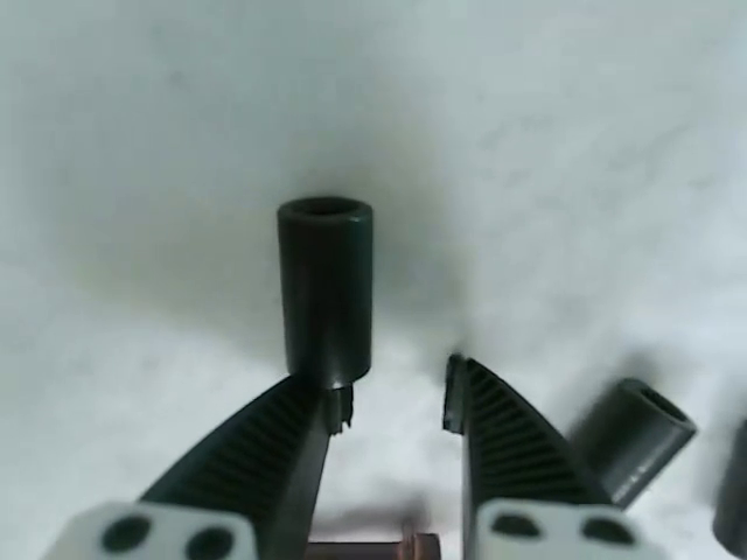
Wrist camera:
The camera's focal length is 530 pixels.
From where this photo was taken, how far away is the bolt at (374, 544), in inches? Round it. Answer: It's about 6 in away.
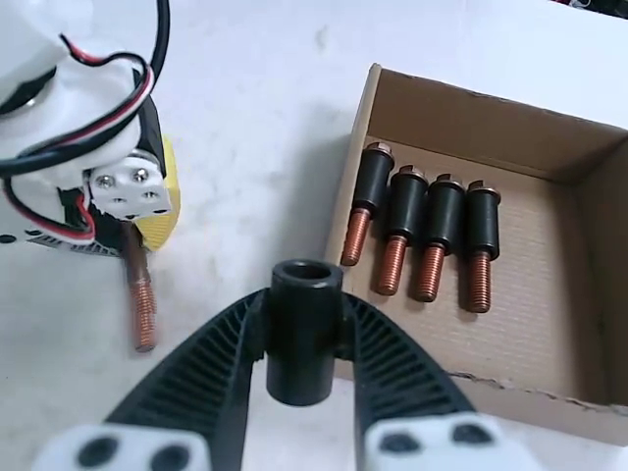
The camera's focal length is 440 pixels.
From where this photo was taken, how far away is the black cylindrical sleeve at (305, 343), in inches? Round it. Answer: It's about 5 in away.
